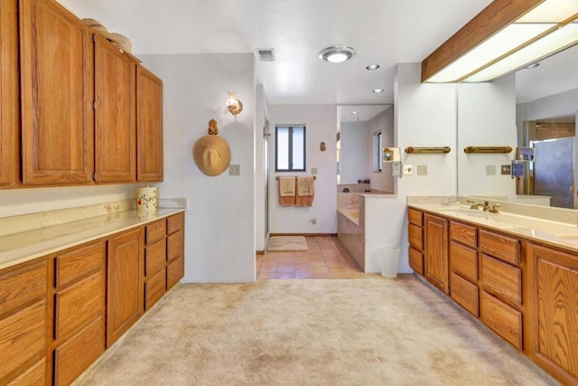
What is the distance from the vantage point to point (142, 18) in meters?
2.30

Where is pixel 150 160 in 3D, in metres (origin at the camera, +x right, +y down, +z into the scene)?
(-1.28, -0.30, 2.64)

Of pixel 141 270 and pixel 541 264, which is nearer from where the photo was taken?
pixel 541 264

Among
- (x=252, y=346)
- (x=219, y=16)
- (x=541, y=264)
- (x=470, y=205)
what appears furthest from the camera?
(x=470, y=205)

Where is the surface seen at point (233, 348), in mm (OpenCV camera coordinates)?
(-362, 1013, 1871)

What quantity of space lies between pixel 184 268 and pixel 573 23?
3.70m

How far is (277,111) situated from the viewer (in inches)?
203

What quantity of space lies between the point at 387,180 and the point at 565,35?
10.7 ft

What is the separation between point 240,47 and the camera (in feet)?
9.18

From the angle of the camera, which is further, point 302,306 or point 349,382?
point 302,306

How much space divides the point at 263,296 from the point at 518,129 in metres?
2.74

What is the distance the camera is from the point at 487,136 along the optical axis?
2936mm

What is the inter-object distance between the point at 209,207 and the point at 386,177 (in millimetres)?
3468

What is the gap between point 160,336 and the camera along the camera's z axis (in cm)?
200

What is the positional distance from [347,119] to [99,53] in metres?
5.00

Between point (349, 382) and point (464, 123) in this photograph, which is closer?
point (349, 382)

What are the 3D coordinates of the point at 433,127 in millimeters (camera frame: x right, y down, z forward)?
(1605, -724, 3195)

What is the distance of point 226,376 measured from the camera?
5.26 ft

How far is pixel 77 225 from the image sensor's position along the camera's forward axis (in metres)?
1.90

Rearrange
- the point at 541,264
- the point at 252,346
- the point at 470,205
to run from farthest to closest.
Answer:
the point at 470,205 → the point at 252,346 → the point at 541,264

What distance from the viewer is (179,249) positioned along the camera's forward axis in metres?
2.80

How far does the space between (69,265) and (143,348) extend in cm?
81

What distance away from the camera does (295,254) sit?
414 centimetres
